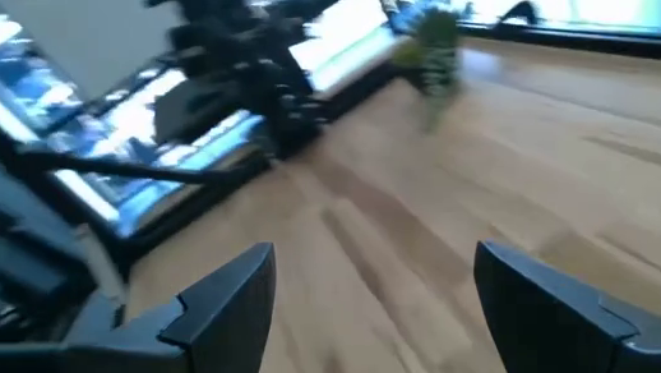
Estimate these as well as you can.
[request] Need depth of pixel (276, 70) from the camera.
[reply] 67.2 cm.
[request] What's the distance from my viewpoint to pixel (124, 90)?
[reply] 304.5 cm.
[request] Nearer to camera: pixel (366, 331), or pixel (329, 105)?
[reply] Pixel (366, 331).
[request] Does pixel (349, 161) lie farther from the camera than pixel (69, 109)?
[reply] Nope.
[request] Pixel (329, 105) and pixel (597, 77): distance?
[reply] 43.6 cm.
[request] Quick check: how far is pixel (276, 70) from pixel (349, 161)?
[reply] 19.4 cm.
